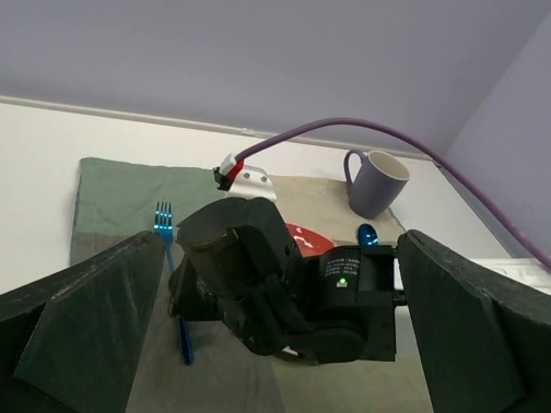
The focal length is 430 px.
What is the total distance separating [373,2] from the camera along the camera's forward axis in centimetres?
73.3

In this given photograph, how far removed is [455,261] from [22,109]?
2.331 feet

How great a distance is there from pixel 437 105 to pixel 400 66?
172 mm

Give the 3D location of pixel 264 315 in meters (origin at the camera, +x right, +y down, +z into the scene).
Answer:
(-0.008, 0.080, 0.318)

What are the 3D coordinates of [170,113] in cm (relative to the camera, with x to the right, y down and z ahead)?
(-19.1, -17.1, 78.2)

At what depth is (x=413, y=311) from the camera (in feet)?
0.44

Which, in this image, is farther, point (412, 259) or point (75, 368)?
point (412, 259)

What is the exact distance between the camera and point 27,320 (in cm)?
8.0

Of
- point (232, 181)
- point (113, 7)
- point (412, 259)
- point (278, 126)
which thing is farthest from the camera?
point (278, 126)

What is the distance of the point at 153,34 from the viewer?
0.67 metres

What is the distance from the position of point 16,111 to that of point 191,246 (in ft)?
1.65

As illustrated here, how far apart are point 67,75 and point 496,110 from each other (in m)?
0.89

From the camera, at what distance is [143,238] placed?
13.9cm

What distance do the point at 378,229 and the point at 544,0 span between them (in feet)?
1.98

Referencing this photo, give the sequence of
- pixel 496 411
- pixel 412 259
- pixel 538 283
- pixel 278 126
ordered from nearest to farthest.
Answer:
pixel 496 411 → pixel 412 259 → pixel 538 283 → pixel 278 126

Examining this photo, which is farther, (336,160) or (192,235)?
(336,160)

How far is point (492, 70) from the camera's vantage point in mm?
929

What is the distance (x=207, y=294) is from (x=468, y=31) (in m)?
0.77

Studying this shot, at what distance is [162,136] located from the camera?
0.73 metres

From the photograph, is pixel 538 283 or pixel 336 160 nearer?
pixel 538 283

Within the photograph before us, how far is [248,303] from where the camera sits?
31.6 centimetres

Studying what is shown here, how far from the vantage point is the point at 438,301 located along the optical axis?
11.0 cm

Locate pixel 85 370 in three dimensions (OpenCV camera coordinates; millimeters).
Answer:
(-43, 37, 101)
